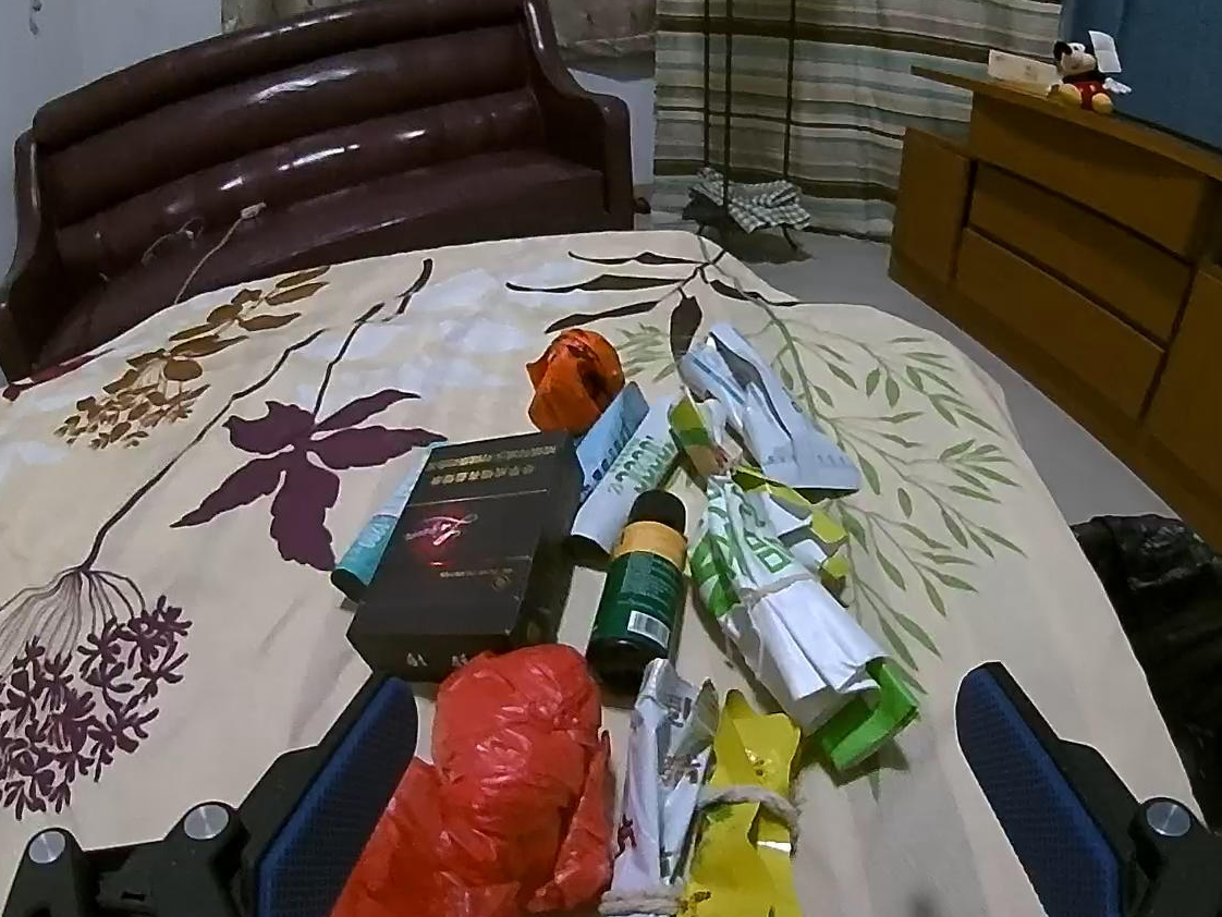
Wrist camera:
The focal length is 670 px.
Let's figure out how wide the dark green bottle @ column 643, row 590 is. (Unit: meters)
I'd estimate 0.025m.
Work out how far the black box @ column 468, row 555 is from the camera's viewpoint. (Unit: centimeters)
It's about 19.4cm away.
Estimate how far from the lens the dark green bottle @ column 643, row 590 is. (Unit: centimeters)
Around 19.2cm.
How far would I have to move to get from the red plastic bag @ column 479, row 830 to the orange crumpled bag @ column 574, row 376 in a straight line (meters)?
It comes to 0.186m.
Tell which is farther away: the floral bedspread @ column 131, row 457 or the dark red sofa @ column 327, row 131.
The dark red sofa is further.
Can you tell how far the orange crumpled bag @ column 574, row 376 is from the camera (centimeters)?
The depth is 26.5cm.
